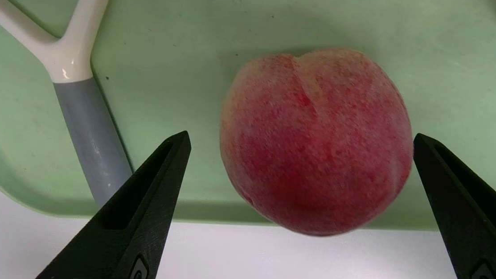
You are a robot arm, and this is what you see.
1. How wide is the peach at pixel column 317, row 146, for grasping purposes in cm? Answer in a sentence.
Measured across, the peach at pixel column 317, row 146 comes to 6 centimetres.
2. Find the depth of the peach at pixel column 317, row 146. (in cm) Answer in a sentence.
From the lens, the peach at pixel column 317, row 146 is about 8 centimetres away.
